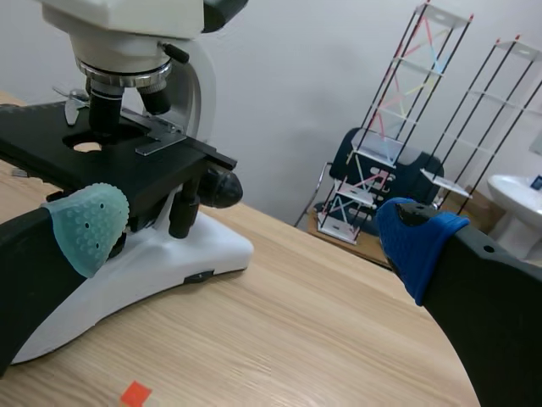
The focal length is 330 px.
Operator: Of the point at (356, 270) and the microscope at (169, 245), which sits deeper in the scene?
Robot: It would be the point at (356, 270).
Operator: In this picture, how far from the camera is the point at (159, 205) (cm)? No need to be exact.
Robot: Its depth is about 36 cm.
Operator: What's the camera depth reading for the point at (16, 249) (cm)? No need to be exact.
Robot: Roughly 8 cm from the viewpoint.
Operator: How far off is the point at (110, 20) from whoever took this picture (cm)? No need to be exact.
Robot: 18 cm.
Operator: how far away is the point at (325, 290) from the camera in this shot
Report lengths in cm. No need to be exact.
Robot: Somewhere near 51 cm.
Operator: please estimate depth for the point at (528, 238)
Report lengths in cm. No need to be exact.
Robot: The camera is 190 cm from the point at (528, 238).
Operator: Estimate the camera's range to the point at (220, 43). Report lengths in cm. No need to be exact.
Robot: Around 117 cm.
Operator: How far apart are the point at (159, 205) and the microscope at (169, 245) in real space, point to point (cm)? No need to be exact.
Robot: About 5 cm.
